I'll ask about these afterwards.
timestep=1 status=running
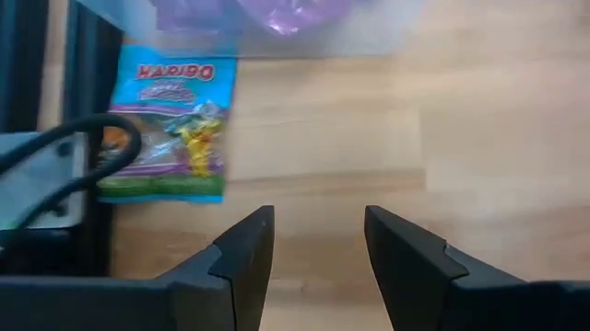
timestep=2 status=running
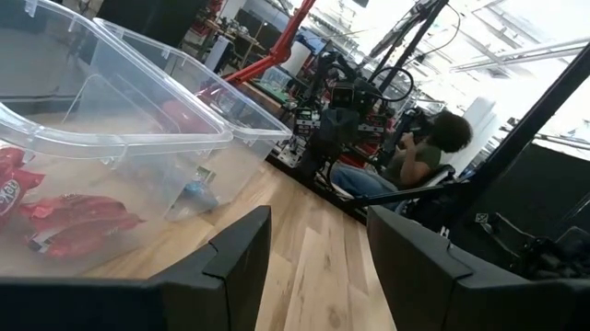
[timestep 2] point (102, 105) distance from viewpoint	35 cm
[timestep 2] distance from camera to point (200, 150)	23 cm
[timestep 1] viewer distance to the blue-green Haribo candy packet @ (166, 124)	17 cm
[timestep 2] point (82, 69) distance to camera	34 cm
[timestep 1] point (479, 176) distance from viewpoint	15 cm
